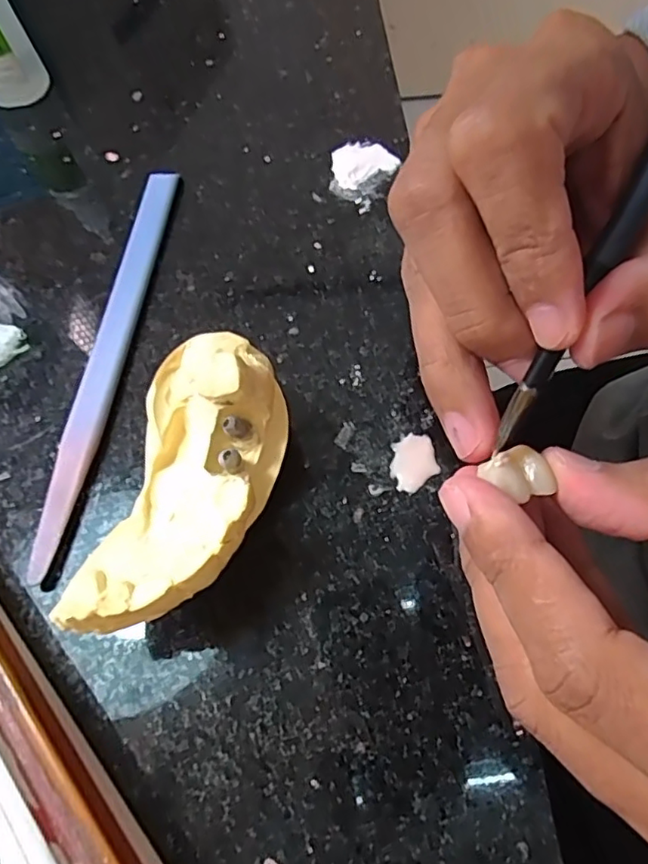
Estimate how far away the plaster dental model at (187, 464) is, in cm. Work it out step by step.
Opposite edges: (240, 335), (107, 634)
True size ≈ 7.4 cm
Apparent size = √((240 − 107)² + (634 − 335)²) = 327 px
Focal length ≈ 590 px
Distance from the camera = focal length × true size ÷ apparent size = 590 × 7.4 ÷ 327 = 13.4 cm
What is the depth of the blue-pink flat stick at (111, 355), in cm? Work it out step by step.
Opposite edges: (168, 174), (31, 586)
True size ≈ 12.5 cm
Apparent size = √((168 − 31)² + (586 − 174)²) = 434 px
Distance from the camera = focal length × true size ÷ apparent size = 590 × 12.5 ÷ 434 = 17.0 cm
